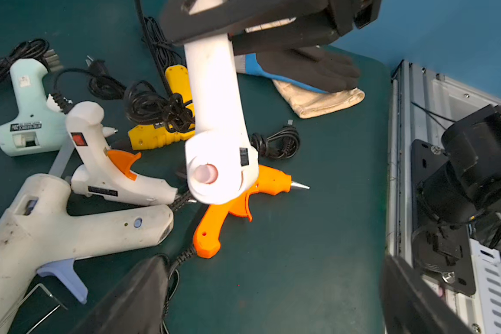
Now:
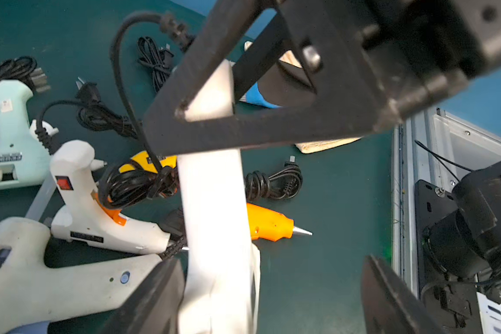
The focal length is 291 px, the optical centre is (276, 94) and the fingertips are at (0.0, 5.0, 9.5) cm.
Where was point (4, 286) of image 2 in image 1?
[34, 229]
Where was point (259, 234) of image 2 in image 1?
[259, 188]
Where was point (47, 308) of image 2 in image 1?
[71, 248]
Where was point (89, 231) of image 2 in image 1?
[104, 185]
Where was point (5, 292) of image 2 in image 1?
[35, 233]
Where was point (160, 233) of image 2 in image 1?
[168, 187]
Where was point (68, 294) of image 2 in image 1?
[89, 236]
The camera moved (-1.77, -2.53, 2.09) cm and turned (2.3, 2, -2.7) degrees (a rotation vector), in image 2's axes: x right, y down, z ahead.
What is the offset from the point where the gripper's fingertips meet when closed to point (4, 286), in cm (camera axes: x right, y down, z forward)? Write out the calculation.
Same point in image 1: (34, 229)
Lens distortion: small
With the camera's turn undone = (34, 229) rotated by (-2.3, -2, 2.7) degrees = (5, 235)
Disparity in y = 235 - 286 = -51 px
Pixels from centre = 235 - 94 = 141 px
Depth = (focal length · move down - pixels from centre · move ahead) / disparity = (291 · (-2.53) - 141 · 2.09) / (-51) = (-736.23 - 294.69) / (-51) = -1030.92 / (-51) = 20.2 cm
Right of the camera ≈ -19.0 cm
Down from the camera ≈ 12.4 cm
From the fingertips = (right, down, depth) - fingertips = (-19.0, 12.4, 20.2) - (0.0, 5.0, 9.5) = (-19.0, 7.4, 10.7) cm
Between the fingers? no
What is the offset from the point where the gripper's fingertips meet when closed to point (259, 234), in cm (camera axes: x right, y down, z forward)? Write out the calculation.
Same point in image 1: (259, 188)
Lens distortion: small, but non-square pixels can throw off triangulation
Estimated depth ≈ 31.2 cm
Right of the camera ≈ -1.7 cm
Down from the camera ≈ 13.9 cm
From the fingertips = (right, down, depth) - fingertips = (-1.7, 13.9, 31.2) - (0.0, 5.0, 9.5) = (-1.7, 8.9, 21.7) cm
Between the fingers? no
